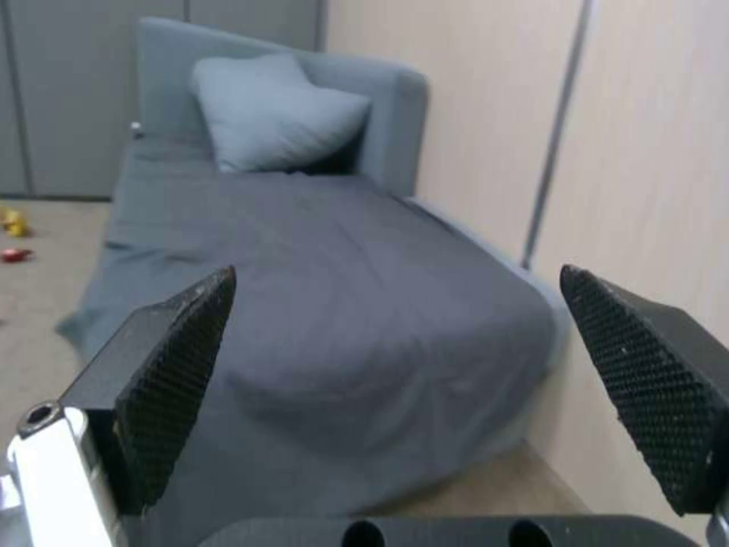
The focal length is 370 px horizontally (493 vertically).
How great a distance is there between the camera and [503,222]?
91.3 cm

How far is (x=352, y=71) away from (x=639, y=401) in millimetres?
1247

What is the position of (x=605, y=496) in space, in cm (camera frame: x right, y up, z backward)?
(49.4, -34.7, -76.1)

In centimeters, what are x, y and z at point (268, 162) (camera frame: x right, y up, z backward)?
(-28.3, 24.0, -105.7)

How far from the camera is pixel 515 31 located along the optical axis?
2.707 feet

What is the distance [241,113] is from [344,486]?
84.3 cm

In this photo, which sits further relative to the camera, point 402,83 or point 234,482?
point 402,83

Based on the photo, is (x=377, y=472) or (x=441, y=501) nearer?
(x=377, y=472)

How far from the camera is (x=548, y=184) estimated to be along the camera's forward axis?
0.801 meters

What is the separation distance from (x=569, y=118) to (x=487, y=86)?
229 millimetres

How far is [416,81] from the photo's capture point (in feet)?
3.641

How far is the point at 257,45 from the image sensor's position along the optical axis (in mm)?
1526

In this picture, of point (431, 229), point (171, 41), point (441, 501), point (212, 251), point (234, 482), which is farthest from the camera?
point (171, 41)

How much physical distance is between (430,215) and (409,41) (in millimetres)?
426

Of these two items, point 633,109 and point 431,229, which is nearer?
point 633,109

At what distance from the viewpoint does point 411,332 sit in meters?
0.577

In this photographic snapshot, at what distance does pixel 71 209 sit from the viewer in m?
1.425

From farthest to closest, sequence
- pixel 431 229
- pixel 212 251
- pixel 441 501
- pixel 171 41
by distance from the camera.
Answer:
pixel 171 41
pixel 431 229
pixel 441 501
pixel 212 251

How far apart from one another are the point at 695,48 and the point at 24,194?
2040 millimetres

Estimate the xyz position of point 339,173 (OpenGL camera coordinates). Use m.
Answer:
(-0.092, 0.251, -1.235)

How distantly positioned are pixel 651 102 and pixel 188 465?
805 mm

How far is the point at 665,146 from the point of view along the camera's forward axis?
0.610 metres

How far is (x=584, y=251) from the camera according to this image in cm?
74.9
